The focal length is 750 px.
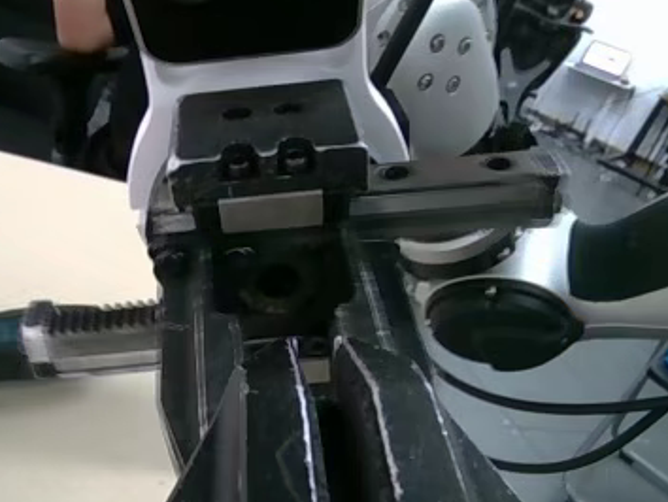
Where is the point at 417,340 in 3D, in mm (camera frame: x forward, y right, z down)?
(124, 13, 15)

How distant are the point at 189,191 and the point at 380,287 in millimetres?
38

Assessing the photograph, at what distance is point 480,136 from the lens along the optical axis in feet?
0.865

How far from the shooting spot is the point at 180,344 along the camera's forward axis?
12.2 centimetres

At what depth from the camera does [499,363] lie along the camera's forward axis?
0.355m

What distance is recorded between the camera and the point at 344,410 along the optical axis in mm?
78

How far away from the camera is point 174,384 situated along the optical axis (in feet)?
0.384

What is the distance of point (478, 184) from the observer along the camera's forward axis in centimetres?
13.8

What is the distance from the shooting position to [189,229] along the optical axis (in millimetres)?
134

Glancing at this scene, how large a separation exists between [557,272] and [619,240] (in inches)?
1.10

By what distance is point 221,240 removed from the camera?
0.441 feet

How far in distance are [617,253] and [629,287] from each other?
0.015 meters

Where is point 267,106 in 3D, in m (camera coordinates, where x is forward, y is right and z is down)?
(0.148, -0.014, -0.028)

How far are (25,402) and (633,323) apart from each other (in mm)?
291

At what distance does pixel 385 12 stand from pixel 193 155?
0.099 m

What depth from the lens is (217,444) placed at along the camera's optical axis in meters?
0.067

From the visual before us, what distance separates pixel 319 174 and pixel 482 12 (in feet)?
0.418

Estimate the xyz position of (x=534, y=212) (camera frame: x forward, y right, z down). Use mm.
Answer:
(137, 35, -7)
